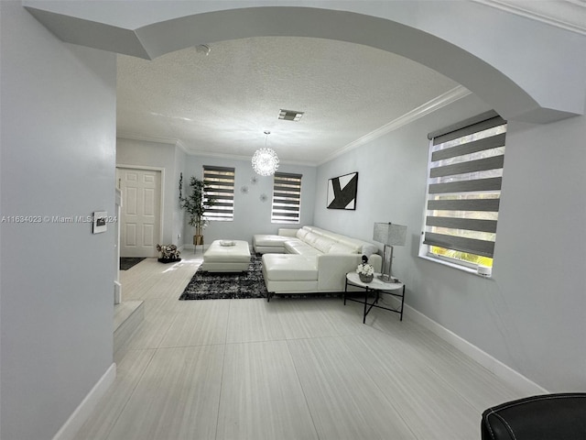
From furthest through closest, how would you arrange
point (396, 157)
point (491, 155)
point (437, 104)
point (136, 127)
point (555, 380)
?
point (136, 127) → point (396, 157) → point (437, 104) → point (491, 155) → point (555, 380)

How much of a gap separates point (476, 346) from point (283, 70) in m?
3.09

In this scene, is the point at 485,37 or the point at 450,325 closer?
the point at 485,37

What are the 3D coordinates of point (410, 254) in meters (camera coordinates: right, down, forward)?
(1.47, 0.43, 2.91)

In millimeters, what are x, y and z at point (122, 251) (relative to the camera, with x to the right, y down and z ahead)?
(-3706, 686, 5039)

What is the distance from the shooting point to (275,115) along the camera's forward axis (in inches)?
132

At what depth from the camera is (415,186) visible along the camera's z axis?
114 inches

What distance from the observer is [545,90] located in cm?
144

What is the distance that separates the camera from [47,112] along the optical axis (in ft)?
3.29

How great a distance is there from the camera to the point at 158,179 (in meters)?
5.13

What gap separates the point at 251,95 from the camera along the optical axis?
9.07 feet

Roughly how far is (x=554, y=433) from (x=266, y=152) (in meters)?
3.98

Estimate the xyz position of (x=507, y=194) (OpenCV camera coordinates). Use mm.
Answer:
(1768, -207, 1912)

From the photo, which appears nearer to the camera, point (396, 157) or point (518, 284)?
point (518, 284)

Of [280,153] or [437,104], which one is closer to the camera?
[437,104]

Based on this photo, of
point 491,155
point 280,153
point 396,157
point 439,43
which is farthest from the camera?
point 280,153

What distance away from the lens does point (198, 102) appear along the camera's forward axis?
118 inches

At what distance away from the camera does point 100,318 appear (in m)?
1.47

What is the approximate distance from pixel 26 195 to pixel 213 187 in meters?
5.46

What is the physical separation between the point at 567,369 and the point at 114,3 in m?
3.16

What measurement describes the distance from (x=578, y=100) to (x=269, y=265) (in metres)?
3.05

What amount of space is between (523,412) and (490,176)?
1.90 metres

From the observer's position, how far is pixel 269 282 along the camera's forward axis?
9.98ft
